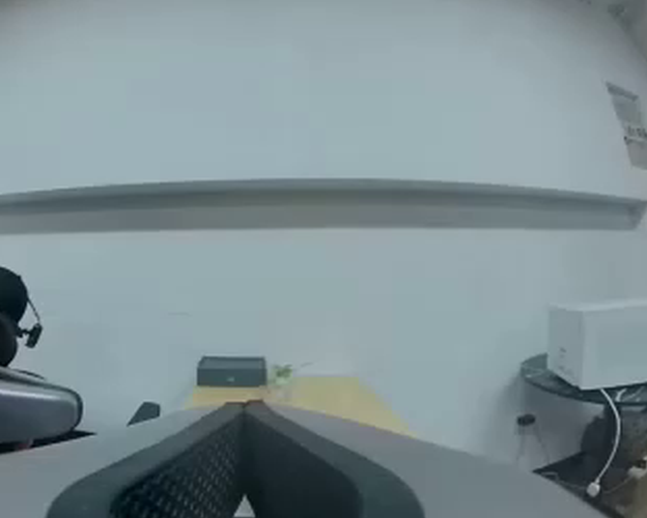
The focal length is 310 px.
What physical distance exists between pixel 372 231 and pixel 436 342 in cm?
54.9

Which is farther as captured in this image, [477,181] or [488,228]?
[488,228]

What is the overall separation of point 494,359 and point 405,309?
518 mm

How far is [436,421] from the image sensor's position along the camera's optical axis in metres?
1.308

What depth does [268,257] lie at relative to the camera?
1.221 meters

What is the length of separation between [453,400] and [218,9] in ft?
6.647

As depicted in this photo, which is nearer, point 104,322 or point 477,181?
point 104,322

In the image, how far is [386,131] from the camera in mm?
1197

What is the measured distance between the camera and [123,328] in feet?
3.561

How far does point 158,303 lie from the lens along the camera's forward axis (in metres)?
1.122

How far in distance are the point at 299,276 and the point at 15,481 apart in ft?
3.939

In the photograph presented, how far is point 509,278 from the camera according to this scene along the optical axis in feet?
4.660

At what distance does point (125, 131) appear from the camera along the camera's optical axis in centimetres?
99.6

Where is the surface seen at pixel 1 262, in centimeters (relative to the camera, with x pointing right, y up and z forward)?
(-145.4, -3.6, 97.2)

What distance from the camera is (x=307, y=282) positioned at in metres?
1.244

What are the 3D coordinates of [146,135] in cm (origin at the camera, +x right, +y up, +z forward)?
(-66.1, 47.4, 101.2)

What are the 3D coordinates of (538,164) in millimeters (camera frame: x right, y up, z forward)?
(1010, 416, 1334)

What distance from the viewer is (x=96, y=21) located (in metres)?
0.989

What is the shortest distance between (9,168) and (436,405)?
211.4 centimetres

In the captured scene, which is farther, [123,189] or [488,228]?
[488,228]

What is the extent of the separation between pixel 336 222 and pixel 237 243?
1.354 ft
